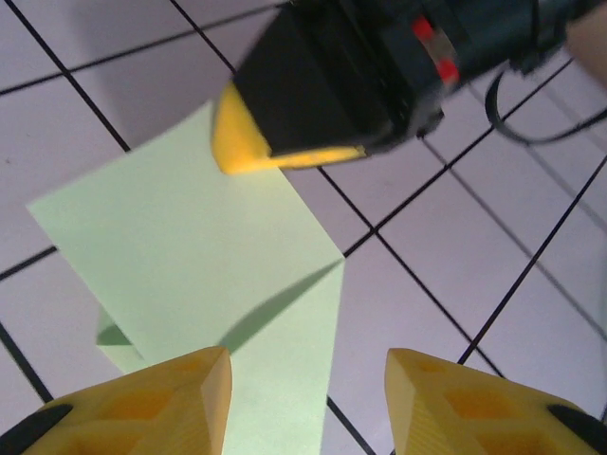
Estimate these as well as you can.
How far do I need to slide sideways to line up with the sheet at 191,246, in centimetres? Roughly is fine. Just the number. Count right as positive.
-5
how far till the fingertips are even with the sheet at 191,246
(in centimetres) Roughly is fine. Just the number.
8
